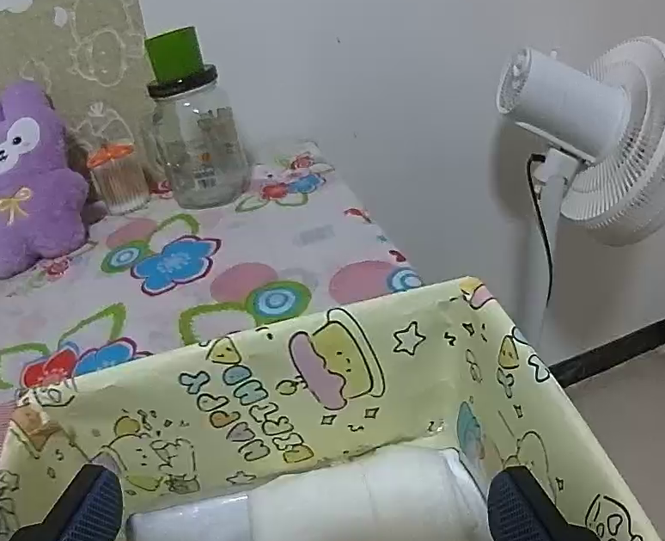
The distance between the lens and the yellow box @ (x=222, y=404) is 8in.
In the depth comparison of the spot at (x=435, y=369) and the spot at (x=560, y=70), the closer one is the spot at (x=435, y=369).
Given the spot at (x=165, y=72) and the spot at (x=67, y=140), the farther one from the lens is the spot at (x=67, y=140).
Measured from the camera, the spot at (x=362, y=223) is 18in away.
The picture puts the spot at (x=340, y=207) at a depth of 20in.
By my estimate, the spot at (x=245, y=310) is 15in from the camera.
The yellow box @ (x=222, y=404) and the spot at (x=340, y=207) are 13in apart.
